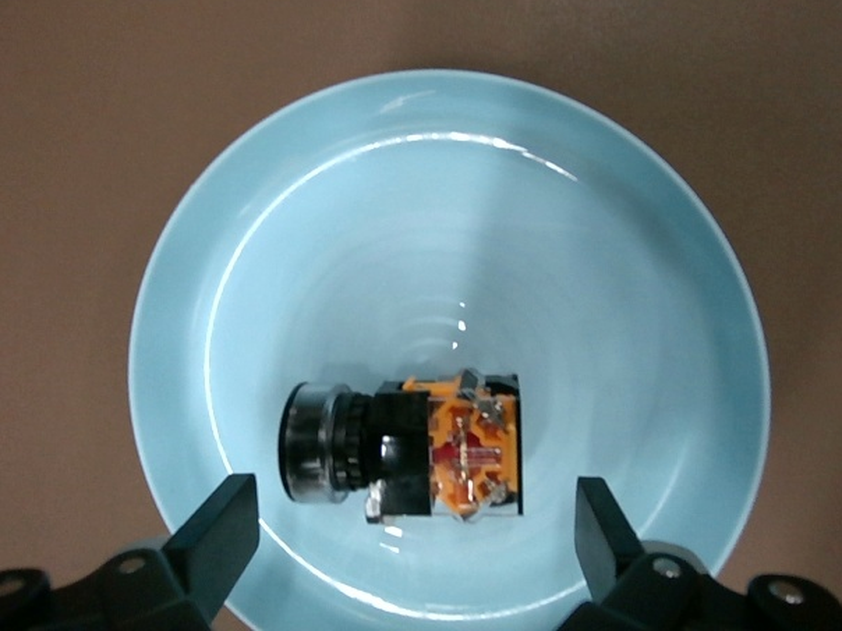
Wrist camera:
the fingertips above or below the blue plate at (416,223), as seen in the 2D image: below
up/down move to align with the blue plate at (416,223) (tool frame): up by 3.4in
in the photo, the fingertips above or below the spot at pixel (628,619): above
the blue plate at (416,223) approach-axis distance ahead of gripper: 0.3in
